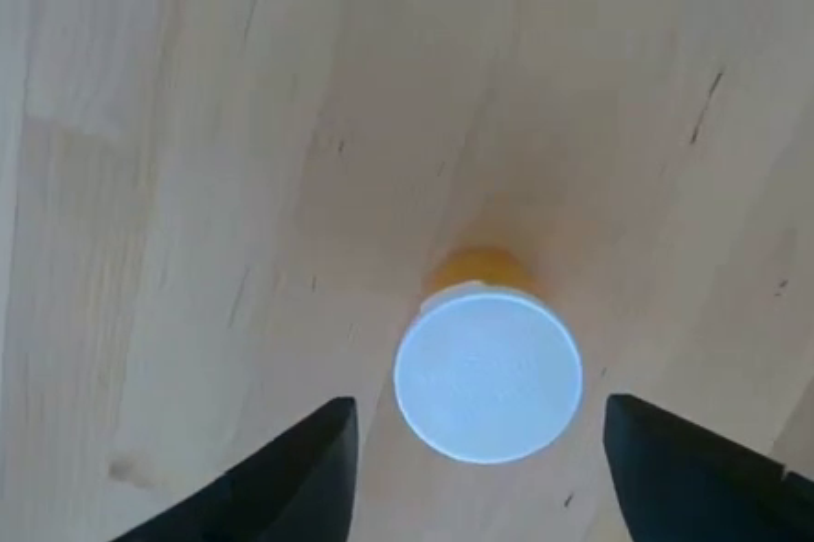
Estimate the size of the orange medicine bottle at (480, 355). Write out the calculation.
Actual size ~ 4.5 cm
Edge pixels: (412, 321), (579, 405)
Size in the image = sqrt((579 - 412)**2 + (405 - 321)**2) = 187 px
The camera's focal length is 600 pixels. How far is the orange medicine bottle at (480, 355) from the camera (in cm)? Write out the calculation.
Distance from the camera = focal length * actual size / size in the image = 600 * 4.5 / 187 = 14.4 cm
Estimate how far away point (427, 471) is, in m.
0.227
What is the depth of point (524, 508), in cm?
22.9
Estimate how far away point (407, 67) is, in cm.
18.2
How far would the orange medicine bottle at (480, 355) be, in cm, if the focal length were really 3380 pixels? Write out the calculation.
Distance from the camera = focal length * actual size / size in the image = 3380 * 4.5 / 187 = 81.3 cm
